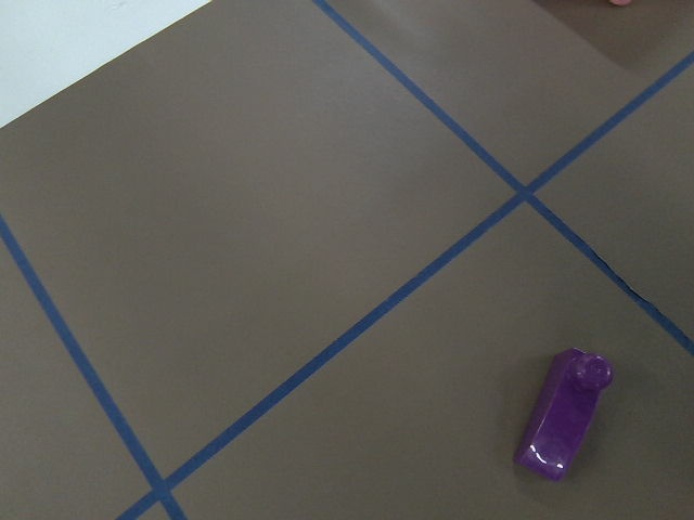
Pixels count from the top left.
Tip to tip, the purple sloped block @ 579,374 measures about 10 centimeters.
The depth of the purple sloped block @ 579,374 is 37 centimeters.
